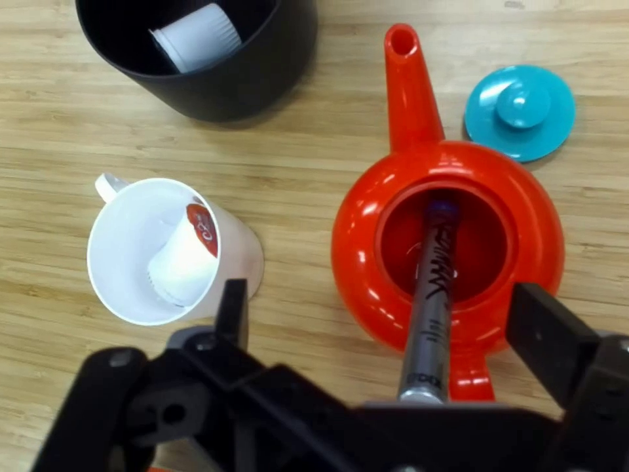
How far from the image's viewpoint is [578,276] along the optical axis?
0.266 meters

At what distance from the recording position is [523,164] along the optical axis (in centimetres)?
27.8

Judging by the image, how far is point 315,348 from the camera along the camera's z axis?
0.952ft

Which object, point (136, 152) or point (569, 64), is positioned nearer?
point (569, 64)

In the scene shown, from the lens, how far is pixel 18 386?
32.9 centimetres

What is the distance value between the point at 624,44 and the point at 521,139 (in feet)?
0.268

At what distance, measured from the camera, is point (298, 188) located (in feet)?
1.005

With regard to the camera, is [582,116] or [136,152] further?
[136,152]

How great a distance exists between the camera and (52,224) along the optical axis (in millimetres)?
341

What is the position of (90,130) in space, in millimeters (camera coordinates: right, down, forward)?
(-164, -77, 345)

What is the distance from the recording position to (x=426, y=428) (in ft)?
0.298

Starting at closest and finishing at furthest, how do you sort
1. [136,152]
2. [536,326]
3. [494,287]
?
[536,326] → [494,287] → [136,152]

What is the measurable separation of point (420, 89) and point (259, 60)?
0.285 feet

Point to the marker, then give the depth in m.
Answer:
(432, 295), 0.182 m

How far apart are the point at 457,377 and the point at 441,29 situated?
21.4 centimetres

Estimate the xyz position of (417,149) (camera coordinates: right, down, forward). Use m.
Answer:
(0.046, -0.039, 0.216)

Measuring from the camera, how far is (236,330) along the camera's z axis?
4.88 inches

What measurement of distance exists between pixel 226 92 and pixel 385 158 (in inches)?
3.95
